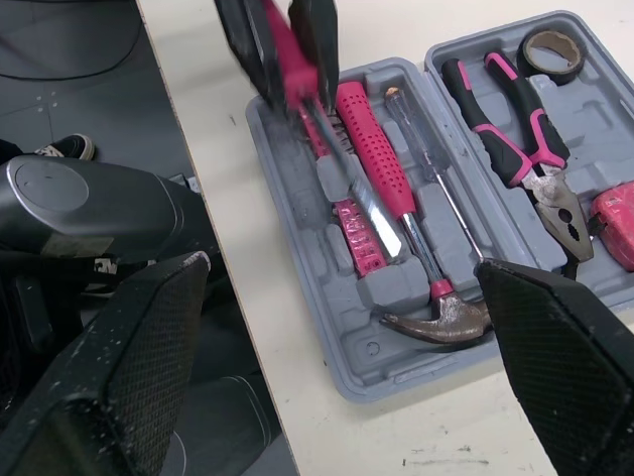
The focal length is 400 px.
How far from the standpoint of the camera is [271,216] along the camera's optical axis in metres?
0.25

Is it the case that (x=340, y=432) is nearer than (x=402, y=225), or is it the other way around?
(x=340, y=432)

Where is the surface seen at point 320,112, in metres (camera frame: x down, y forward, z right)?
(-0.057, 0.181, 0.001)

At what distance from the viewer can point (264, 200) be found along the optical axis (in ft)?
0.84

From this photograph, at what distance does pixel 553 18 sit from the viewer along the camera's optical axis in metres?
0.28

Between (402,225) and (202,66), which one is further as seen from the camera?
(202,66)

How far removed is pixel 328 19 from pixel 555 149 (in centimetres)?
16.4

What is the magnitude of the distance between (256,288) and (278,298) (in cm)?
1.5

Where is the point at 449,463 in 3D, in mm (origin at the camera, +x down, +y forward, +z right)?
(115, 199, 67)

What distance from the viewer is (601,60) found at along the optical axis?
26.4 centimetres

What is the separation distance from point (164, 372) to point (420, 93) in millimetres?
239

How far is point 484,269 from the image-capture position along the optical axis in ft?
0.32

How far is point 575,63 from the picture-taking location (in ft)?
0.88

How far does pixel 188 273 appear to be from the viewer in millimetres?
89

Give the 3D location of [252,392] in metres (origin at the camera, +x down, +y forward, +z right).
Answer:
(0.142, 0.360, -0.059)

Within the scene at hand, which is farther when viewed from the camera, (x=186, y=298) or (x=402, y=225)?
(x=402, y=225)

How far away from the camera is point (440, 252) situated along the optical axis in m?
0.22

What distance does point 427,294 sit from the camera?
21.7 centimetres

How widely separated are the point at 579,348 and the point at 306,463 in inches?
6.96

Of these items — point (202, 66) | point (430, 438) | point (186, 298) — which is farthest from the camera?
point (202, 66)

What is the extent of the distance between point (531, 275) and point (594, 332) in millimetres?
19

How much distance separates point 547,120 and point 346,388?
20.8cm

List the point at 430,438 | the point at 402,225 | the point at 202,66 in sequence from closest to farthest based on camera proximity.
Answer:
the point at 430,438
the point at 402,225
the point at 202,66
